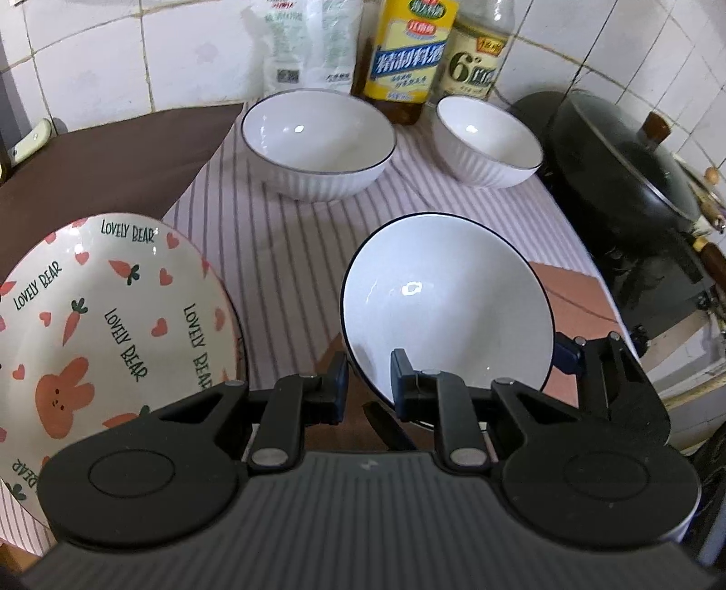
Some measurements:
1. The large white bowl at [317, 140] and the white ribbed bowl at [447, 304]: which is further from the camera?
the large white bowl
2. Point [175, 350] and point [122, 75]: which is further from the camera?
point [122, 75]
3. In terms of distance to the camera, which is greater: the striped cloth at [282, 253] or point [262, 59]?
point [262, 59]
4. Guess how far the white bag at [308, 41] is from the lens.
approximately 10.9 inches
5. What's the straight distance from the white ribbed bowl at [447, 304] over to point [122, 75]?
approximately 16.4 inches
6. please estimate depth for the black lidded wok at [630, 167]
approximately 10.5 inches
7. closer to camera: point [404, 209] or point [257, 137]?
point [257, 137]
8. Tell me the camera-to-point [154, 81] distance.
approximately 11.2 inches
